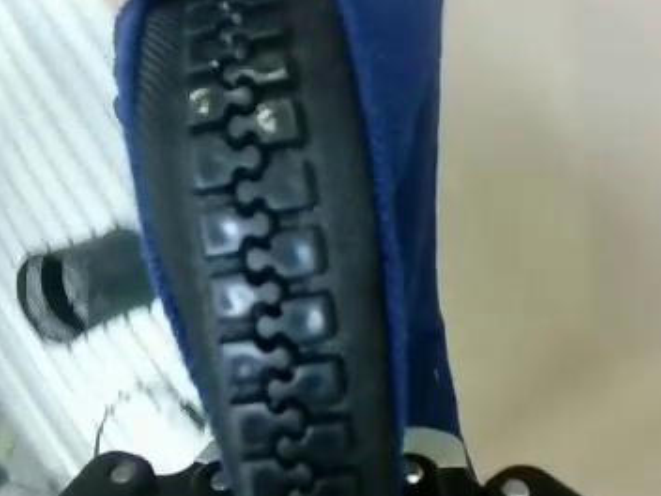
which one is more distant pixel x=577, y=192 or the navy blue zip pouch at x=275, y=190 pixel x=577, y=192
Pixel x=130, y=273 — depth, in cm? 55.5
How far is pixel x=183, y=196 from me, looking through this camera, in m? 0.074
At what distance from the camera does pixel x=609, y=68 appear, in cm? 28.4
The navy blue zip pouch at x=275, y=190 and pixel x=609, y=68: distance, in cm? 26.1
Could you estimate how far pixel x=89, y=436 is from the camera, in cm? 64.4
